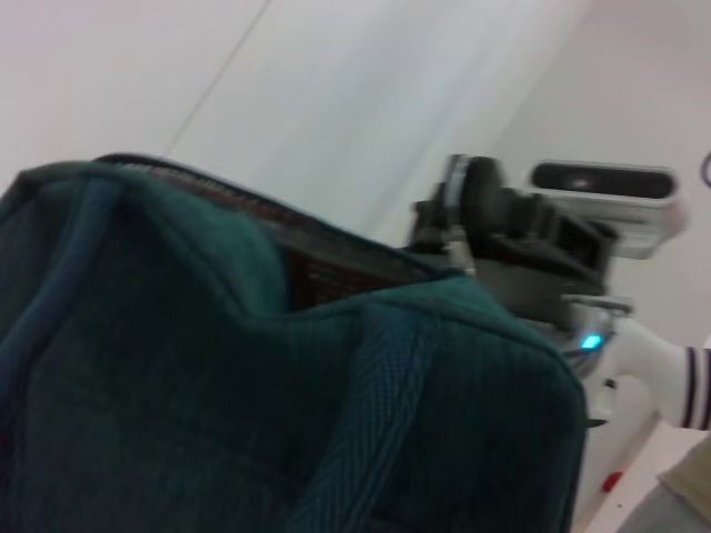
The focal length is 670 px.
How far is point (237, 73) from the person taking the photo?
2.149 feet

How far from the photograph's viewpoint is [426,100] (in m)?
1.12

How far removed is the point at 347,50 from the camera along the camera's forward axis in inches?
31.53

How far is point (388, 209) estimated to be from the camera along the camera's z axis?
1.29 m

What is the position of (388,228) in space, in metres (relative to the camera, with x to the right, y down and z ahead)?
(0.080, -0.083, 1.370)

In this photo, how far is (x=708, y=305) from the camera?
159.3 cm

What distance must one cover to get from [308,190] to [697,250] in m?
1.09

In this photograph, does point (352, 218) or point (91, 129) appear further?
point (352, 218)

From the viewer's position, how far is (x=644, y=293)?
161.5 centimetres

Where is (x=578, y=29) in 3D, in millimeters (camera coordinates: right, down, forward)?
(557, -584, 1659)

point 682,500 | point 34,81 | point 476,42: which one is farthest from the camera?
point 476,42

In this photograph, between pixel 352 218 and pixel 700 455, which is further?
pixel 352 218

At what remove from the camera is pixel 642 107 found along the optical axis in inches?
64.44

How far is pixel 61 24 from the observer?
0.46 meters

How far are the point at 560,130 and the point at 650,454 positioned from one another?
80.1 centimetres

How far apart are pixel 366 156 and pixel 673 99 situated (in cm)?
97.3

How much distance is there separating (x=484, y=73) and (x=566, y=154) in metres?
0.47
